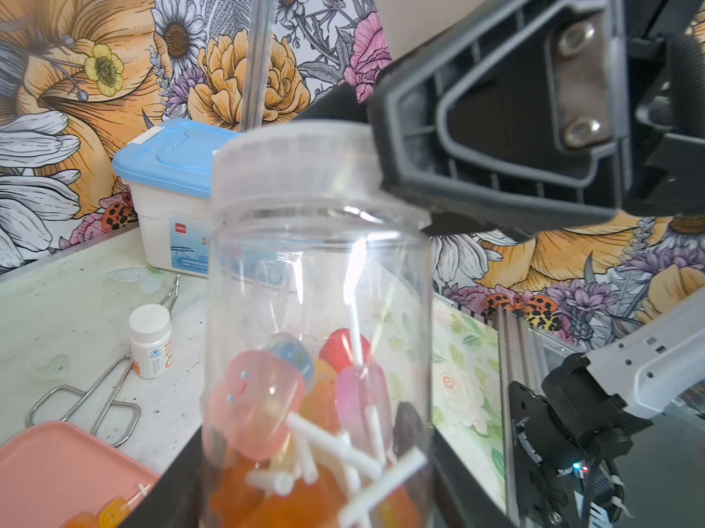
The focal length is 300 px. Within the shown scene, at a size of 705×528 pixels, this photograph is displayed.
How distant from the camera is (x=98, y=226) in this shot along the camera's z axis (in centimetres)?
50.3

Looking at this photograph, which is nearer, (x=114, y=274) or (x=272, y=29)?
(x=114, y=274)

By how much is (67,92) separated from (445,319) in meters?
0.73

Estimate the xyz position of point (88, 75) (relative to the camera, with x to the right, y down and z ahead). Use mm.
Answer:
(-395, -264, 391)

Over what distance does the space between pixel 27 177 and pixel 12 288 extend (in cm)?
15.1

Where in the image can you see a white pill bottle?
(151, 340)

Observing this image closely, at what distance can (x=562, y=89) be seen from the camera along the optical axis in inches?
3.19

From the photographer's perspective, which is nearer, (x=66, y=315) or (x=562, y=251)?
(x=66, y=315)

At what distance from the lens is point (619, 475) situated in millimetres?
466

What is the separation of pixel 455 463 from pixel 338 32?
0.73m

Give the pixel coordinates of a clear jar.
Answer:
(316, 284)

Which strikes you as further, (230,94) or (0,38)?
(230,94)

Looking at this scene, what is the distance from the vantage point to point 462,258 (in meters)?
0.72

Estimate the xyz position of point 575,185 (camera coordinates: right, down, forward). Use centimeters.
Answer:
(5.5, -1.9, 8.1)

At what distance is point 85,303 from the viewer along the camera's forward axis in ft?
1.27

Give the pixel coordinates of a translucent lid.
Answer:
(294, 165)

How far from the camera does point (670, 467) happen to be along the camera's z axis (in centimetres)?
53.0

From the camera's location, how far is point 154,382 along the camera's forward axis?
1.127 ft

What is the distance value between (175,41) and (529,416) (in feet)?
2.72

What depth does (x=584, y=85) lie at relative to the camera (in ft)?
0.26
